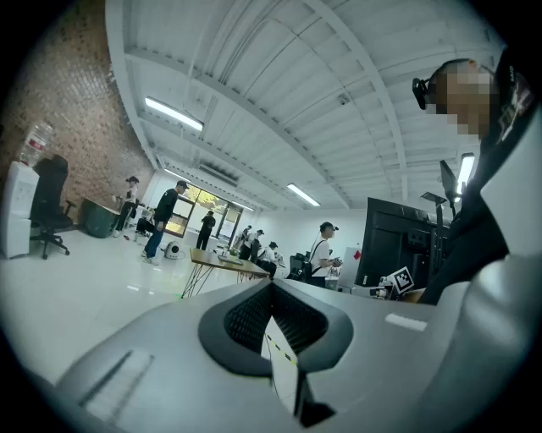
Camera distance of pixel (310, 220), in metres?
Estimated at 4.402 m.
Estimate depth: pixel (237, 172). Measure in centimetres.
It's 396.9 cm away.
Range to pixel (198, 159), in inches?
Close to 144.0 in.
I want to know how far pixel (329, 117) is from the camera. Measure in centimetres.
The camera is 143.2 cm from pixel (329, 117).
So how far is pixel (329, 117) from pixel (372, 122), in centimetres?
I'd say 59.7 cm.
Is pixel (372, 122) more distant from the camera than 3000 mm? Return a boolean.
false
